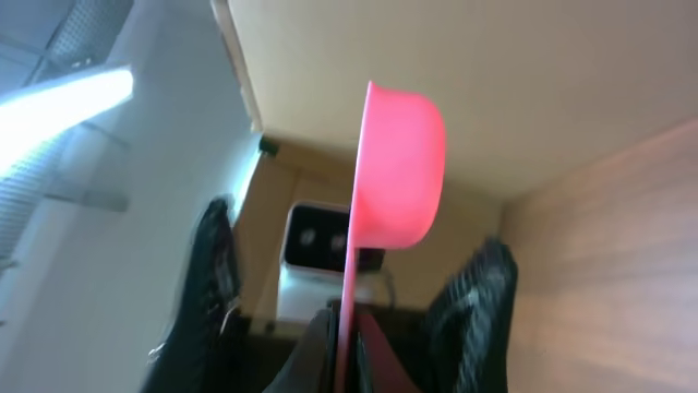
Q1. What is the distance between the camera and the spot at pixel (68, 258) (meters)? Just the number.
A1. 2.1

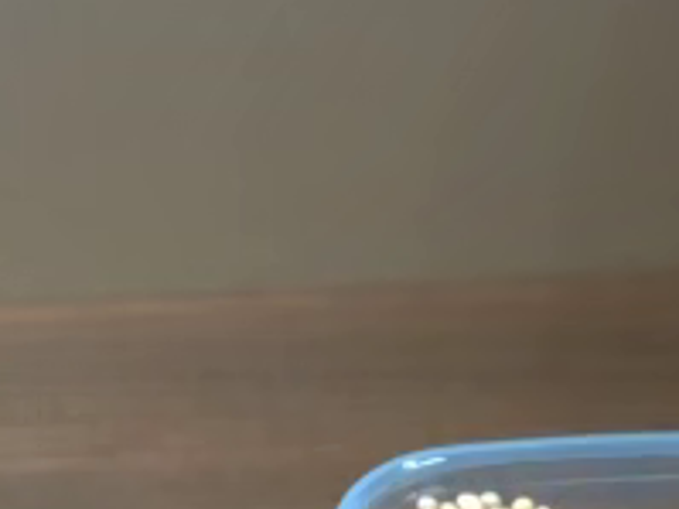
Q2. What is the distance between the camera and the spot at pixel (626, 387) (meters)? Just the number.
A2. 0.5

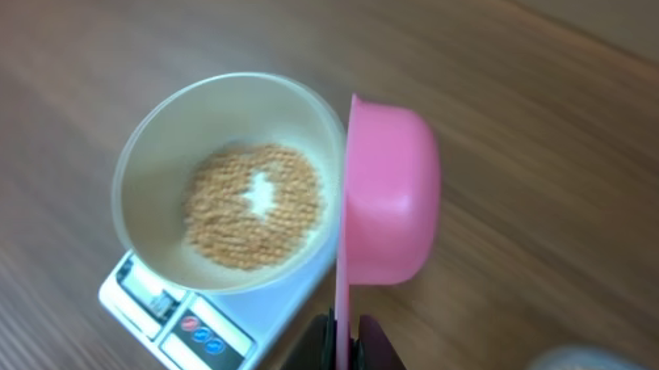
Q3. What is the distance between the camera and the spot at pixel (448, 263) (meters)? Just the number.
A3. 0.4

